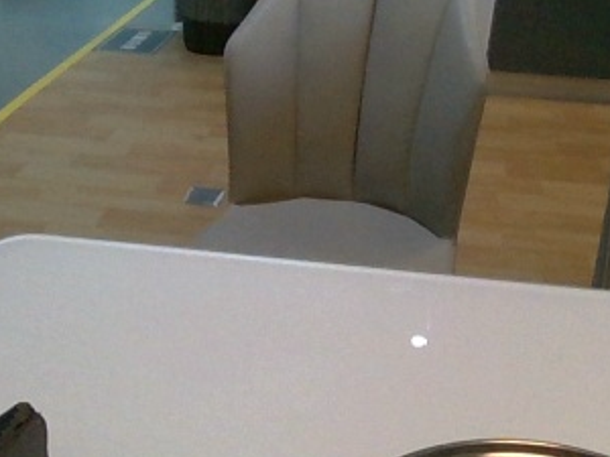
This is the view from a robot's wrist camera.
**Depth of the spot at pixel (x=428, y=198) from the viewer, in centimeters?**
Roughly 147.2 cm from the viewpoint.

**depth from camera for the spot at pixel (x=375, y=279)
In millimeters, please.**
About 804 mm.

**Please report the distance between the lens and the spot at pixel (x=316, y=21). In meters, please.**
Estimated at 1.420 m.

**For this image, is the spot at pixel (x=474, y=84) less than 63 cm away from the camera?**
no

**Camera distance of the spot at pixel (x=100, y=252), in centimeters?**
It's about 84.5 cm away.

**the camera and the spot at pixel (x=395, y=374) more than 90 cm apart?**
no

